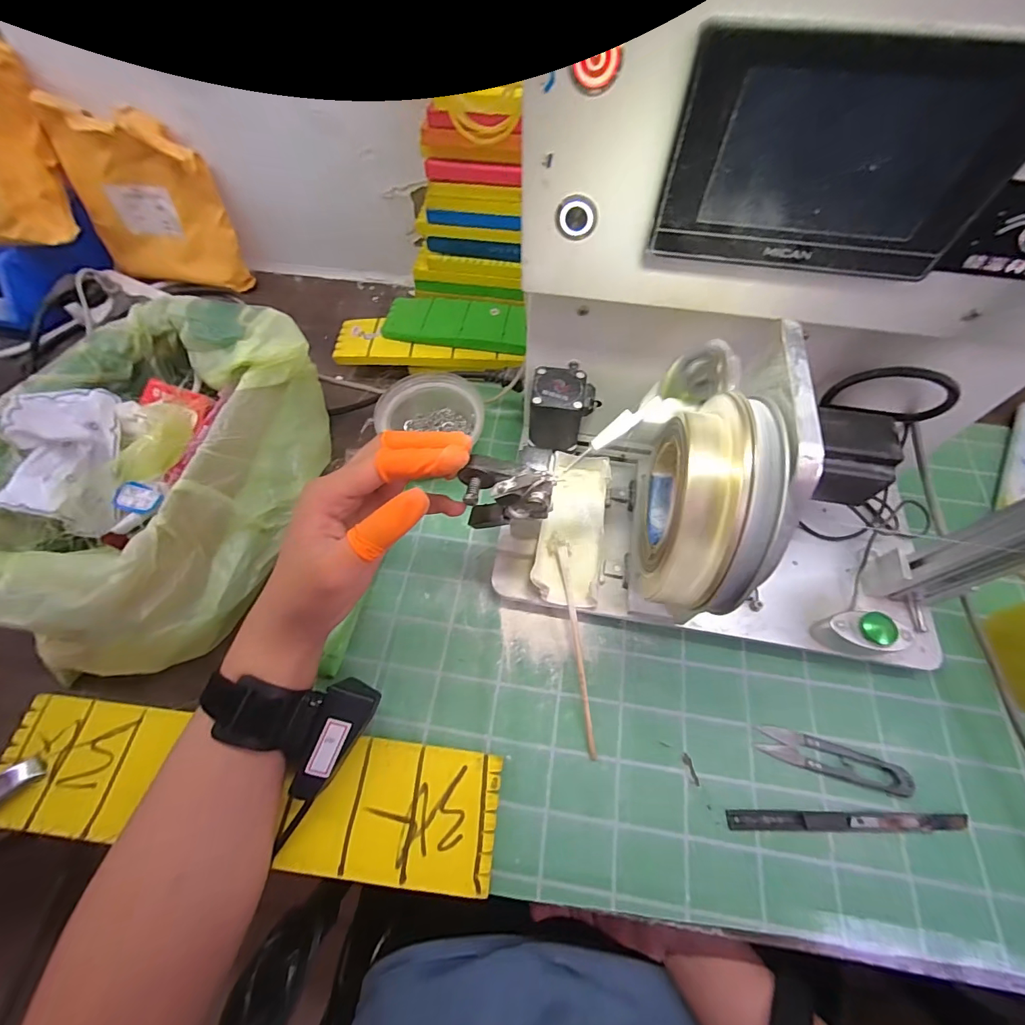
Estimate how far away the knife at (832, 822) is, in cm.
29.9
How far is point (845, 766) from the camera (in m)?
0.311
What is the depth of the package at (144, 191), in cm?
49.9
